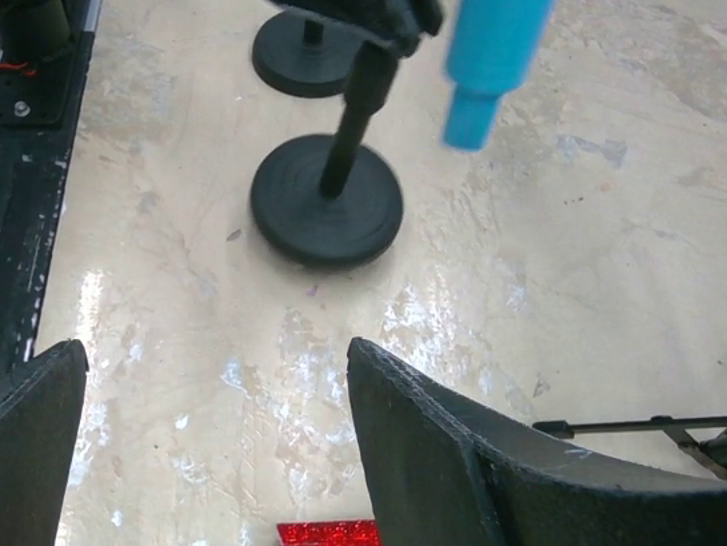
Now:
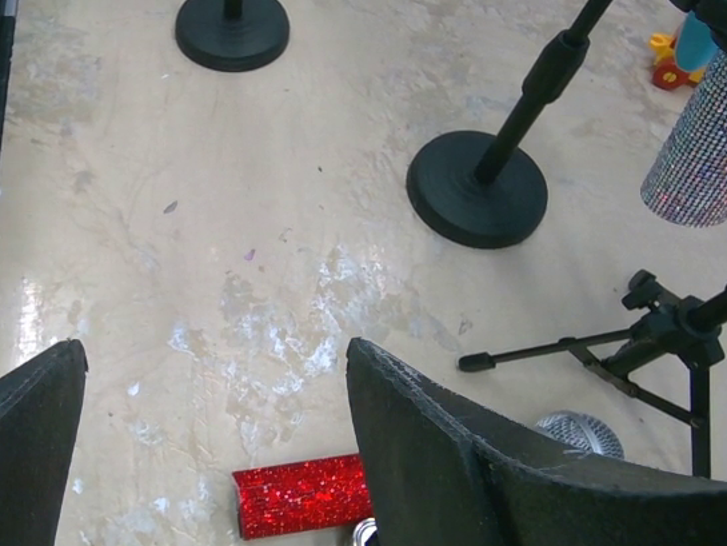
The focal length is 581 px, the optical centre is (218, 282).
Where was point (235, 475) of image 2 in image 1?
[280, 528]
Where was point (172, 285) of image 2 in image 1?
[230, 316]
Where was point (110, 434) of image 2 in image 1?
[153, 467]
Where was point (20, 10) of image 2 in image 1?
[100, 25]
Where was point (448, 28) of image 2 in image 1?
[543, 61]
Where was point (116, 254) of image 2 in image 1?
[175, 279]
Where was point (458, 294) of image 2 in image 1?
[535, 351]
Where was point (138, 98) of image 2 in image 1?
[209, 119]
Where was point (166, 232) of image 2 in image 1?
[227, 261]
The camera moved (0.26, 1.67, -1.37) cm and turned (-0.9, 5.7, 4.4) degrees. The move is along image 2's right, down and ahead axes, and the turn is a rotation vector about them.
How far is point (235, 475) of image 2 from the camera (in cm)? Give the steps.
Match in image 1: (280, 528)
Lens distortion: small
Corrected for the turn = (280, 528) rotated by (0.9, -5.7, -4.4) degrees = (240, 512)
Disparity in y = 512 − 475 = 37 px
Pixels from centre = 512 − 282 = 230 px
Depth = (focal length × move down − pixels from centre × move ahead) / disparity = (581 × 1.67 − 230 × (-1.37)) / 37 = (970.27 − (-315.1)) / 37 = 1285.37 / 37 = 34.7 cm
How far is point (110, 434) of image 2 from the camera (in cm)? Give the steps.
Match in image 1: (153, 467)
Lens distortion: small
Corrected for the turn = (153, 467) rotated by (0.9, -5.7, -4.4) degrees = (108, 466)
Disparity in y = 466 − 434 = 32 px
Pixels from centre = 466 − 282 = 184 px
Depth = (focal length × move down − pixels from centre × move ahead) / disparity = (581 × 1.67 − 184 × (-1.37)) / 32 = (970.27 − (-252.08)) / 32 = 1222.35 / 32 = 38.2 cm
